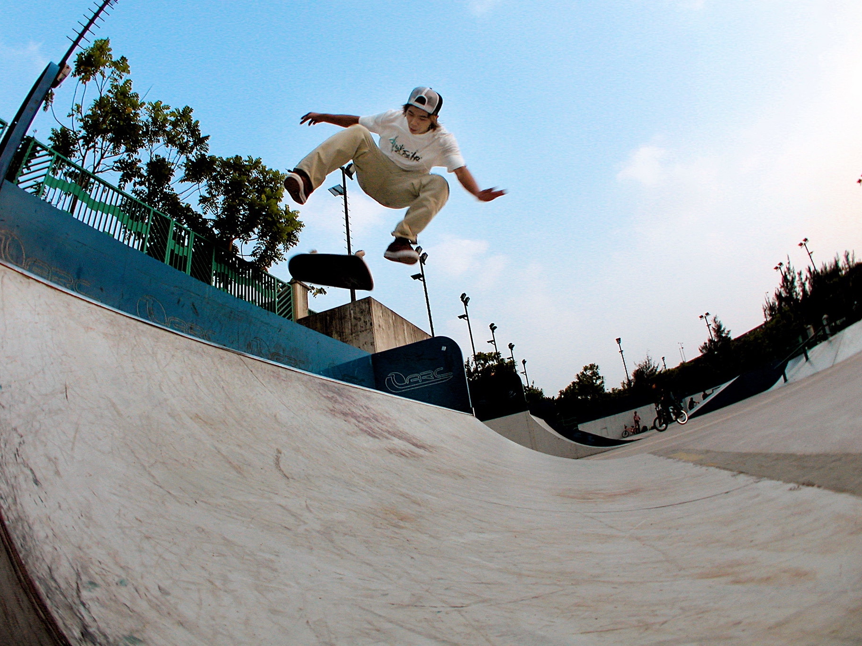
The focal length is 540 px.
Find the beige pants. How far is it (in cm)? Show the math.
Pixel: (381, 177)
Opposite edges: (320, 144), (439, 210)
Apparent span = √((439 - 320)² + (210 - 144)²) = 136 px
Actual span ≈ 96.8 cm
Distance = focal length × actual span / apparent span = 540 × 96.8 / 136 = 384.4 cm
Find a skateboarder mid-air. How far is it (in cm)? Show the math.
Pixel: (392, 164)
Opposite edges: (311, 151), (505, 192)
Apparent span = √((505 - 311)² + (192 - 151)²) = 198 px
Actual span ≈ 139.1 cm
Distance = focal length × actual span / apparent span = 540 × 139.1 / 198 = 379.4 cm
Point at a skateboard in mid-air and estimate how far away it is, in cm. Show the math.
Pixel: (332, 270)
Opposite edges: (288, 263), (370, 275)
Apparent span = √((370 - 288)² + (275 - 263)²) = 83 px
Actual span ≈ 69.5 cm
Distance = focal length × actual span / apparent span = 540 × 69.5 / 83 = 452.2 cm
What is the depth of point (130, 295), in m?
6.091
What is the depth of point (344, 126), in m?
3.858
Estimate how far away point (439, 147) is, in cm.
373.7
